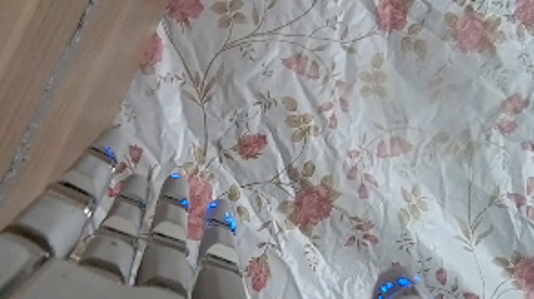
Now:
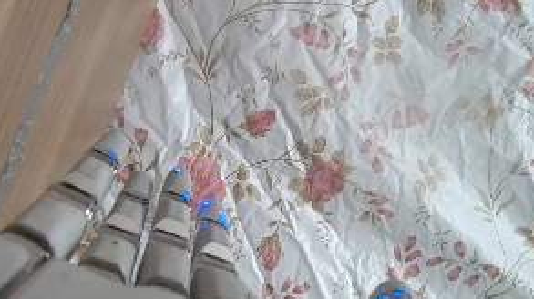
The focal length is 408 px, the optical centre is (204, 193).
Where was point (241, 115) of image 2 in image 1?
[233, 138]
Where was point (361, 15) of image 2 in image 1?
[349, 50]
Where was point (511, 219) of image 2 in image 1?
[489, 249]
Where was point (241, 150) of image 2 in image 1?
[233, 171]
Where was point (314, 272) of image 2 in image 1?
[301, 294]
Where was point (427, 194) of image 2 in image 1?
[410, 221]
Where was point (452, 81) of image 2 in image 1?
[434, 115]
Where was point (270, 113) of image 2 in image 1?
[262, 138]
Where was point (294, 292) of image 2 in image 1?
out of view
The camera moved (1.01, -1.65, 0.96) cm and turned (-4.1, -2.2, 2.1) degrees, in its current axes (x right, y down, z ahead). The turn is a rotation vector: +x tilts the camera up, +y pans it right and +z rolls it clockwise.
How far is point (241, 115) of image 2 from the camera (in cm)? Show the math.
In image 1: (233, 138)
Lens distortion: small, but non-square pixels can throw off triangulation
Depth by eye ~ 55.5 cm
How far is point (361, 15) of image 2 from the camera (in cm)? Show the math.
In image 1: (349, 50)
Lens distortion: small, but non-square pixels can throw off triangulation
Depth by eye ~ 54.7 cm
